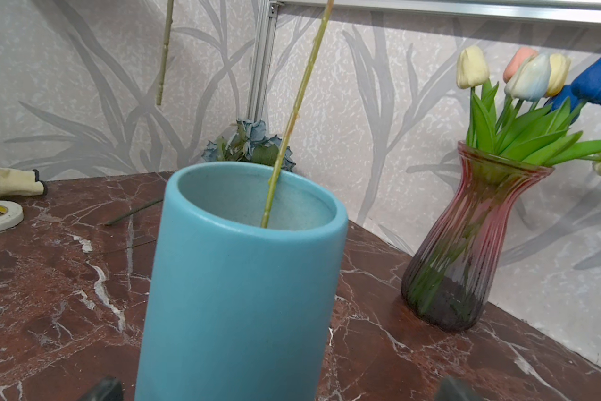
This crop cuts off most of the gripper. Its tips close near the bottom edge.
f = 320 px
The distance between the camera and the blue vase located at (245, 283) comes out to 9.8 centimetres.
The lateral offset of the blue vase located at (245, 283) from the gripper fingertips is 0.8 centimetres to the left.
